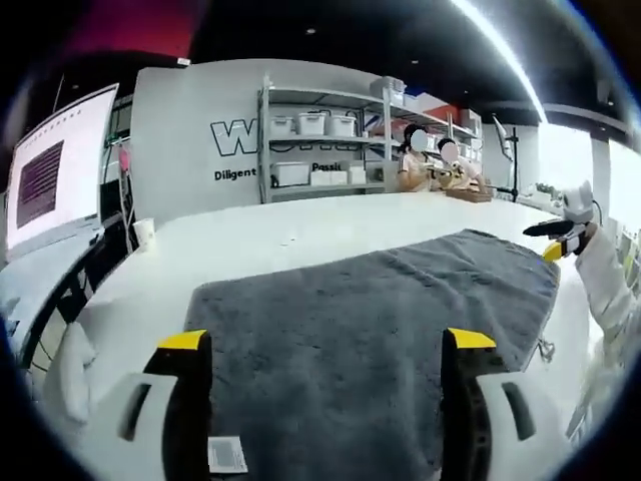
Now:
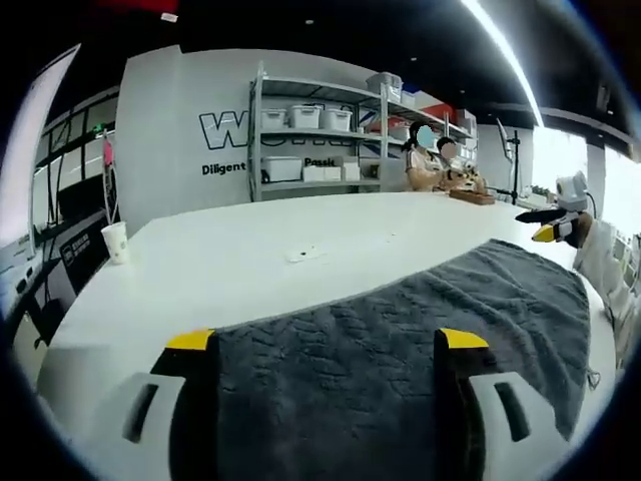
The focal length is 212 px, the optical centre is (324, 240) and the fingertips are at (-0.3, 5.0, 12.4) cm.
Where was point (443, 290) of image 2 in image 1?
[392, 262]
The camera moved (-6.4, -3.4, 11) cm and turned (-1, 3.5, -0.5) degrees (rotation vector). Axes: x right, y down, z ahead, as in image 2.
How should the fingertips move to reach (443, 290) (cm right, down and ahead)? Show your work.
Match in image 1: (392, 262)
Lens distortion: too large to triangulate
Depth ≈ 24.8 cm
Right of the camera ≈ 16.0 cm
Down from the camera ≈ 6.7 cm
From the fingertips = (right, down, depth) − fingertips = (16.0, 6.7, 24.8) − (-0.3, 5.0, 12.4) = (16.3, 1.7, 12.4) cm
If I closed now, would that point be between the fingertips? no
